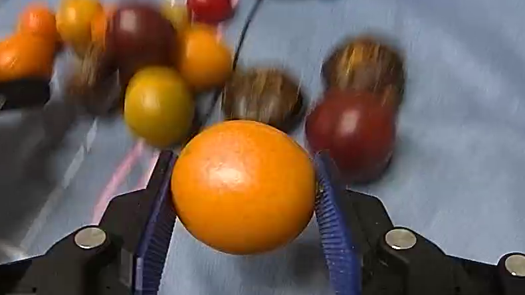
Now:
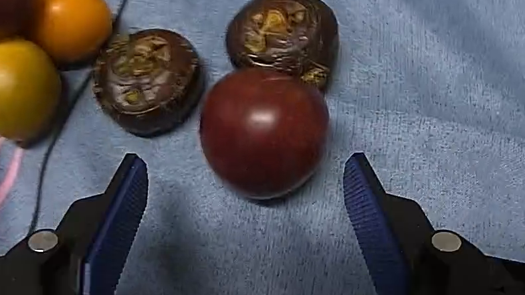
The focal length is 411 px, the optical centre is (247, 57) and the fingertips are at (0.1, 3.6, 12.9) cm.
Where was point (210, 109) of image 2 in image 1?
[313, 117]
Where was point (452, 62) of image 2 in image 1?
[495, 84]
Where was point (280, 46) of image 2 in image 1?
[362, 74]
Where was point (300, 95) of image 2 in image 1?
[376, 110]
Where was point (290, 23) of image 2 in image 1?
[369, 58]
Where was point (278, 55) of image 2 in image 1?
[360, 81]
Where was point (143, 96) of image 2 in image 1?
[262, 112]
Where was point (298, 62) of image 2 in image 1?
[375, 86]
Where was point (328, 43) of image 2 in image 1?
[397, 72]
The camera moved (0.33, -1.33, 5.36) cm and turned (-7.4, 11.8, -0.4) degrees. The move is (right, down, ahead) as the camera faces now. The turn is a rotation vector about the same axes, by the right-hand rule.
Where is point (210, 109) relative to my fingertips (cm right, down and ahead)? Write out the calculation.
Match in image 1: (313, 117)
Lens distortion: small
With the camera's turn undone = (313, 117) rotated by (7.4, -11.8, 0.4) degrees = (227, 63)
Shift in y = 63 − 109 = -46 px
Pixels from centre = 63 − 57 = 6 px
Depth = (focal length × move down − pixels from centre × move ahead) / shift = (411 × (-1.33) − 6 × 5.36) / (-46) = (-546.63 − 32.16) / (-46) = -578.79 / (-46) = 12.6 cm
Right of the camera = (x − centre x) × depth / focal length = (210 − 247) × 12.6 / 411 = -1.1 cm
Down from the camera = (y − centre y) × depth / focal length = (109 − 57) × 12.6 / 411 = 1.6 cm
Offset = (right, down, depth) − fingertips = (-1.1, 1.6, 12.6) − (0.1, 3.6, 12.9) = (-1.2, -2.0, -0.3) cm
Would the fingertips close on that exact spot? no
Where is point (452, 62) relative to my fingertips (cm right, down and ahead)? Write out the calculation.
Match in image 1: (495, 84)
Lens distortion: too large to triangulate
Estimated depth ≈ 16.0 cm
Right of the camera ≈ 8.8 cm
Down from the camera ≈ 0.2 cm
Offset = (right, down, depth) − fingertips = (8.8, 0.2, 16.0) − (0.1, 3.6, 12.9) = (8.7, -3.4, 3.1) cm
Would the fingertips close on that exact spot? no
